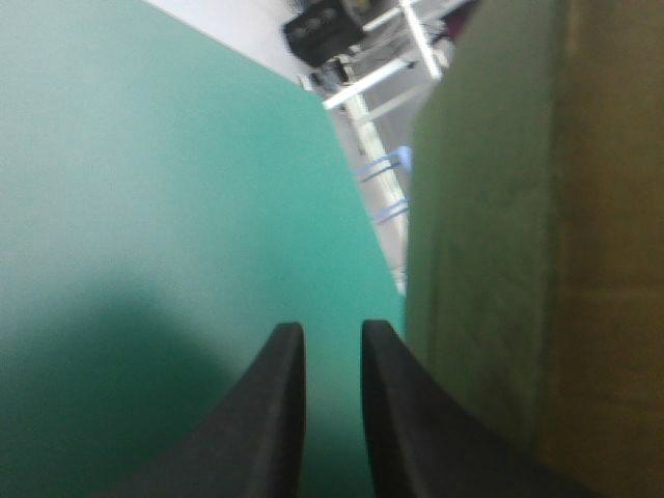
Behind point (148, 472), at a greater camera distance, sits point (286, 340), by 4cm.
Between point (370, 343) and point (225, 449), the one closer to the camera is point (225, 449).
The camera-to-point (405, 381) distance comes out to 9cm.
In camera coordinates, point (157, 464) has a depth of 7cm.
